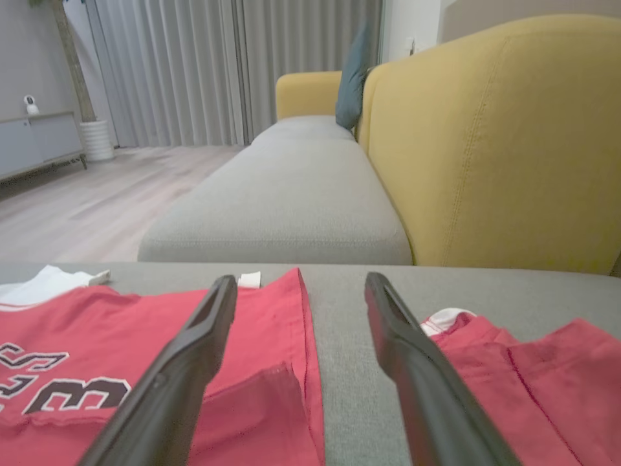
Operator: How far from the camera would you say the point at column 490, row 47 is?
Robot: 46.4 cm.
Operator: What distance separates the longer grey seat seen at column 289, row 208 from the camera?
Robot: Depth: 68.3 cm.
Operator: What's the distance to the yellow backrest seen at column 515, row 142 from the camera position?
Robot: Close to 45.6 cm.
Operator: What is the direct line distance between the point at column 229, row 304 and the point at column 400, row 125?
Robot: Looks like 84.8 cm.
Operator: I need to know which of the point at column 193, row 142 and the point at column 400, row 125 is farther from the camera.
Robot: Looks like the point at column 193, row 142.
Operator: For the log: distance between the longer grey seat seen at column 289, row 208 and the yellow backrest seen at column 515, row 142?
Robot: approx 40.5 cm
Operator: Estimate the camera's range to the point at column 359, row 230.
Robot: About 62.0 cm.
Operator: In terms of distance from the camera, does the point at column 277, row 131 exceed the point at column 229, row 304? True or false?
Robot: true
